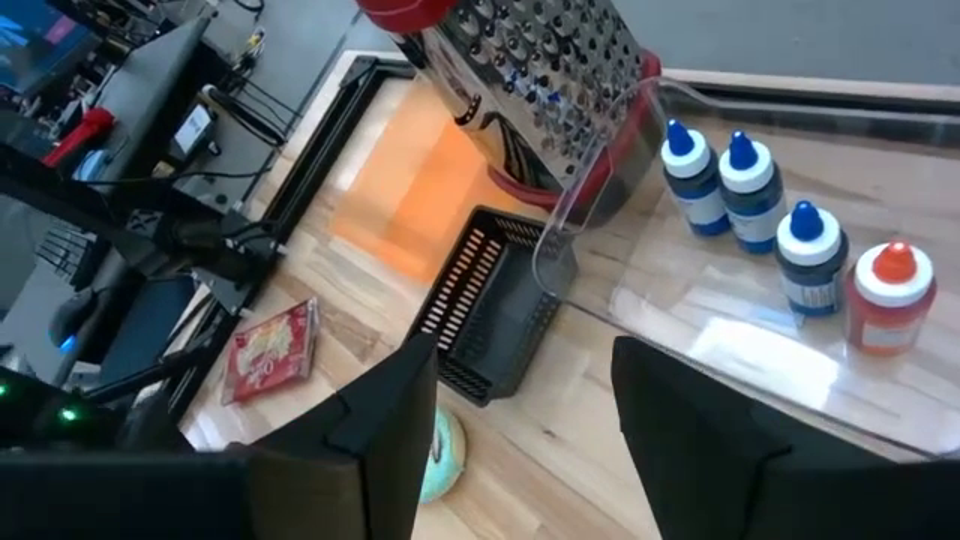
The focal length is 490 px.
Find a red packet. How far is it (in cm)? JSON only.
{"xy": [272, 350], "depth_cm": 63.1}
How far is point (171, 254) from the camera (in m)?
0.622
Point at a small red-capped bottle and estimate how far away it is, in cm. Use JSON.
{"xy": [891, 284], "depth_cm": 22.2}
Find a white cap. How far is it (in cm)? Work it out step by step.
Position in the image: (744, 179)
Edge pixels: (733, 190), (759, 143)
Span in pixels = sqrt((759 - 733)^2 + (190 - 143)^2) = 54 px
Physical span ≈ 2.9 cm
Distance from the camera = focal length * physical span / span in pixels = 490 * 2.9 / 54 = 26.3 cm
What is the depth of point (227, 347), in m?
0.725
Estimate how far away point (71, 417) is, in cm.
46.3
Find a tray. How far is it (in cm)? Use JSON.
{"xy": [668, 284], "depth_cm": 38.3}
